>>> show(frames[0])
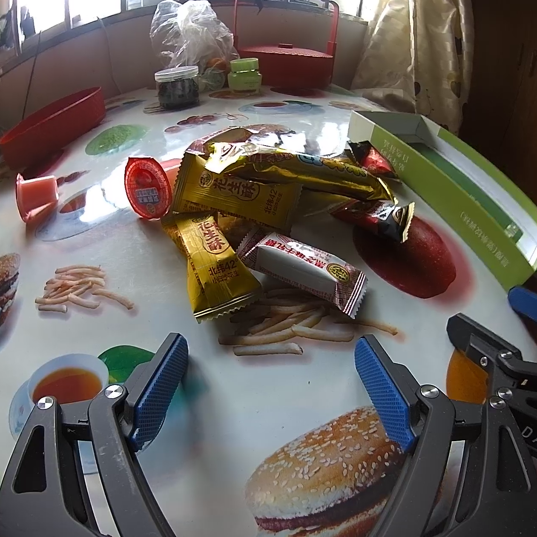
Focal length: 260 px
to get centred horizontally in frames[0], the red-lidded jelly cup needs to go right.
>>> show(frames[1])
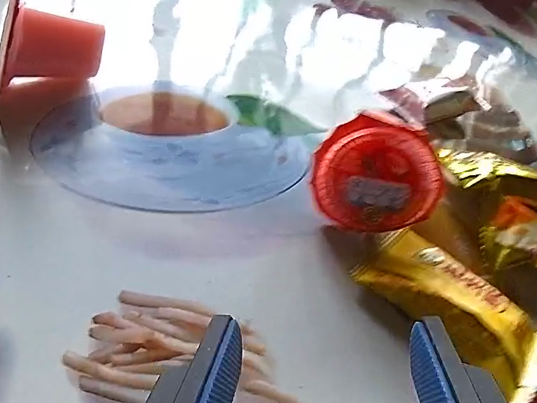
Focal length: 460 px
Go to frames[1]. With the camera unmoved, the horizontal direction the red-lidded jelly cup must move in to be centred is left.
